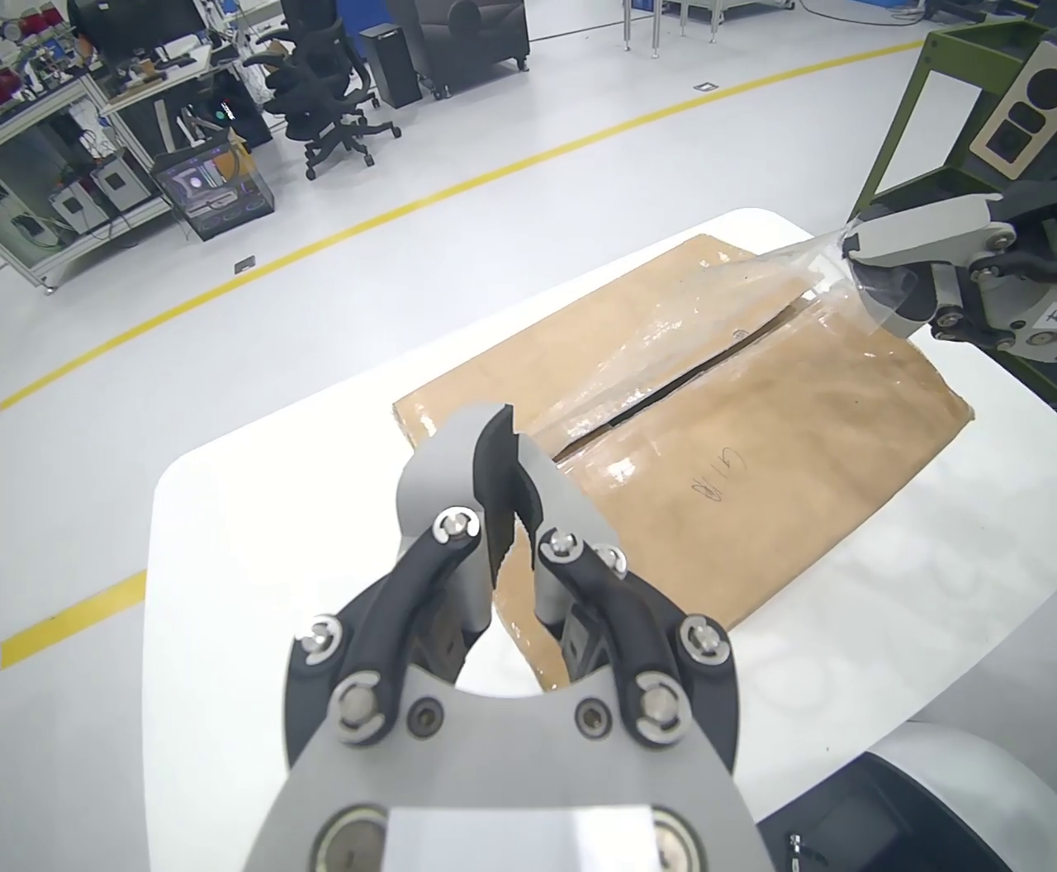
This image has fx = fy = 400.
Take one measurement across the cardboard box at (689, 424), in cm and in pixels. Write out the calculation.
Real size ≈ 24.4 cm
Edges: (580, 300), (812, 562)
Apparent size = √((812 − 580)² + (562 − 300)²) = 350 px
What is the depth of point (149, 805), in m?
0.320
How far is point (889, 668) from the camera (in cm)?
29.1
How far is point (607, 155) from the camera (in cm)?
201.8
